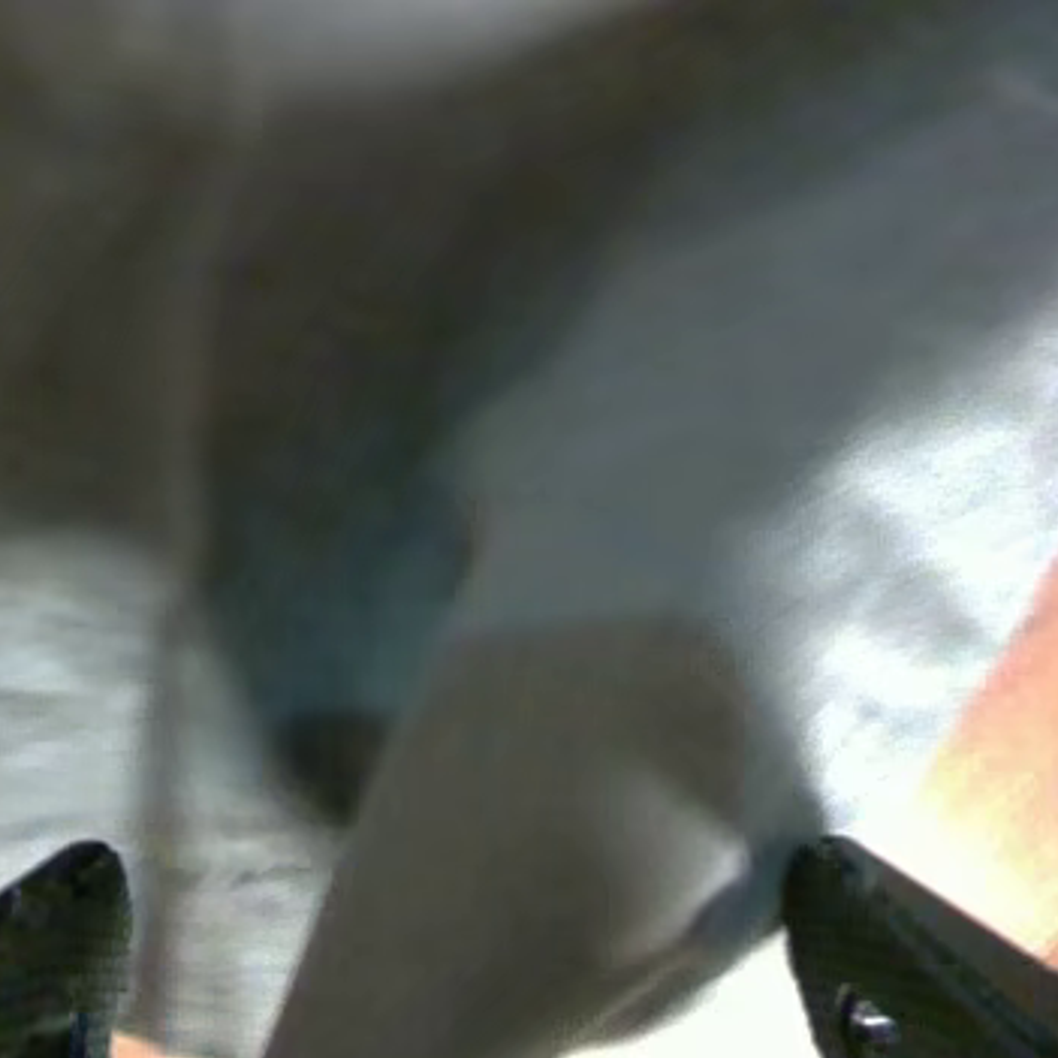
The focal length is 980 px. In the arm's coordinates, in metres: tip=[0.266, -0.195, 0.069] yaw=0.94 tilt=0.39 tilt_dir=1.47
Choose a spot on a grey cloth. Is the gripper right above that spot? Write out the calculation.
Grey cloth: at (565, 336)
Where the gripper would land: (314, 646)
Offset right in the picture ≈ 0.040 m
Offset up in the picture ≈ 0.049 m
Picture right, in the arm's axes = (cos(yaw), sin(yaw)) = (cos(0.94), sin(0.94)) = (0.590, 0.808)
Picture up, in the arm's axes = (-sin(yaw), cos(yaw)) = (-0.808, 0.590)
Move = offset right * picture right + offset up * picture up = 0.040 * (0.590, 0.808) + 0.049 * (-0.808, 0.590) = (-0.016, 0.061) m
Target = tip + move = (0.266, -0.195) + (-0.016, 0.061) = (0.250, -0.134) m
Length of the move = sqrt((-0.016)^2 + 0.061^2) = 0.063 m
Lined up (within 0.02 m)? 0.063 >= 0.02, so no
